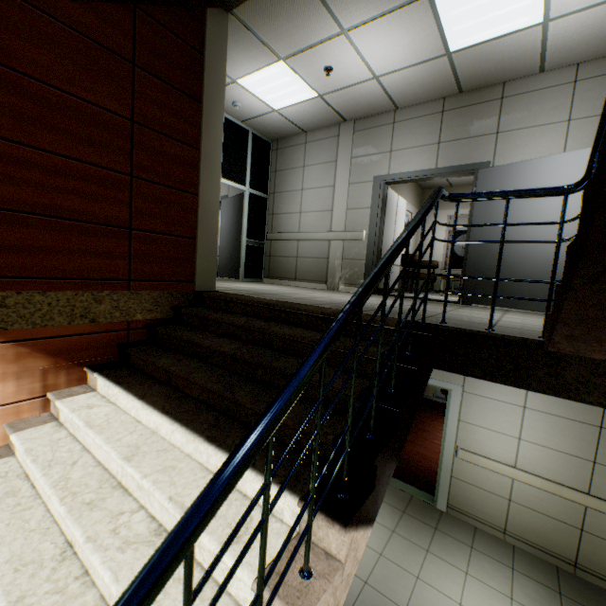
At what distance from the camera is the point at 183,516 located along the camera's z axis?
2.33ft

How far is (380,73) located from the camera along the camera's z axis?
4438 mm

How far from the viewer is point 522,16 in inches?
131

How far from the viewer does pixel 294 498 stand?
137 cm

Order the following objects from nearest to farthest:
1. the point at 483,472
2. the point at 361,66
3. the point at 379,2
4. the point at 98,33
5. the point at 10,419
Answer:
the point at 10,419 < the point at 98,33 < the point at 379,2 < the point at 361,66 < the point at 483,472

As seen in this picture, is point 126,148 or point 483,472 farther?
point 483,472

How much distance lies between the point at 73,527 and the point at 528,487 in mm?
5559

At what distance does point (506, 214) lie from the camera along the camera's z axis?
6.86 feet

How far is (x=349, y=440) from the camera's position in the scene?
1.41 meters

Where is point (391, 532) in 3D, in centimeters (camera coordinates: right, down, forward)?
(134, 349, 460)

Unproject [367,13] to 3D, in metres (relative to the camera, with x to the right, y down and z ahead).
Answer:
(0.74, -3.29, 3.45)

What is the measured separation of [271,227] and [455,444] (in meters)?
5.70

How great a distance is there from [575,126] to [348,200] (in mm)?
3353

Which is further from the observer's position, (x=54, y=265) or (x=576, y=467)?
(x=576, y=467)

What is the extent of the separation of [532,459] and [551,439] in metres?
0.41

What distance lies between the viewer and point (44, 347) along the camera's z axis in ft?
8.32

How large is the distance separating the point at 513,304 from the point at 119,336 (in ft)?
16.1

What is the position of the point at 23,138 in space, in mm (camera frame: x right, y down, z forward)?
(-2103, -1235, 2277)

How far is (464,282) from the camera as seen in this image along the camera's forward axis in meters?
4.74

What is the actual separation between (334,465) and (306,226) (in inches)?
220

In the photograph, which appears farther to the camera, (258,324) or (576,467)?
(576,467)

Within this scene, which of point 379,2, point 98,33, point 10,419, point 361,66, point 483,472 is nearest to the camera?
point 10,419

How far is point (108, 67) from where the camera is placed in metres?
2.66
